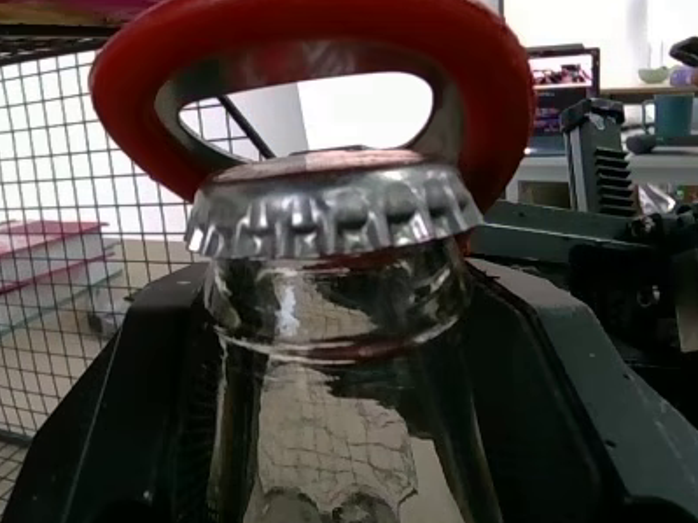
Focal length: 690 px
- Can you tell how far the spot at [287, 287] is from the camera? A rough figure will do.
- Roughly 7 cm.
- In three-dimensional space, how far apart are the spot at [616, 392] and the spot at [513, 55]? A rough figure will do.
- roughly 3 cm
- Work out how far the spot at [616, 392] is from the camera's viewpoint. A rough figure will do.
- 7 cm from the camera.
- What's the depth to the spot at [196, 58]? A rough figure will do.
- It's about 6 cm away.
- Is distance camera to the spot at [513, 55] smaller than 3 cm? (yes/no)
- No.
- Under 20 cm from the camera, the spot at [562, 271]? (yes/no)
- Yes.
